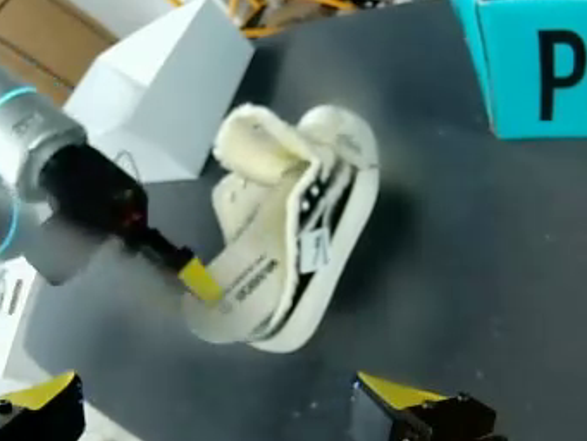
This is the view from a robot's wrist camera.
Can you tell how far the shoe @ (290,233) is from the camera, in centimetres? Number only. 28
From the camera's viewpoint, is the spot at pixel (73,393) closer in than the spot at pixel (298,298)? Yep.
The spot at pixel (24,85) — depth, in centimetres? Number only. 28
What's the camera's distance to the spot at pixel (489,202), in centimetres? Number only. 30
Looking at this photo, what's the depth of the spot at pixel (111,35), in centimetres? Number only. 146
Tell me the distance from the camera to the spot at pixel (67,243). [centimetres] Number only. 25
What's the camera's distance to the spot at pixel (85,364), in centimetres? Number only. 45
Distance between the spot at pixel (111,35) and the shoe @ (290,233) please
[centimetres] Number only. 173
